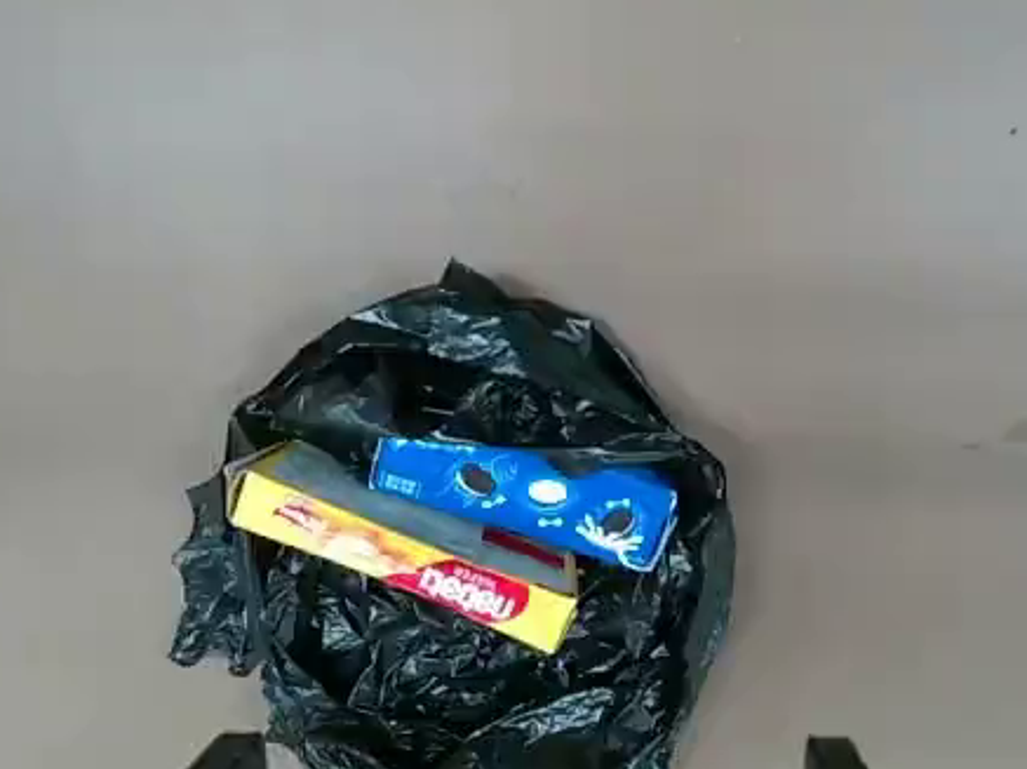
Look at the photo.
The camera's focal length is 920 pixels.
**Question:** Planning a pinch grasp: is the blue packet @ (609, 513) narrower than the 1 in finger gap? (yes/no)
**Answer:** no

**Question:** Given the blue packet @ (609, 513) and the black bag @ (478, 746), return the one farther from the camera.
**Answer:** the black bag

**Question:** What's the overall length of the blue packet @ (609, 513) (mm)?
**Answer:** 175 mm

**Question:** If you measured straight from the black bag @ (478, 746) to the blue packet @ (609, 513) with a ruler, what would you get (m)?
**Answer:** 0.203 m

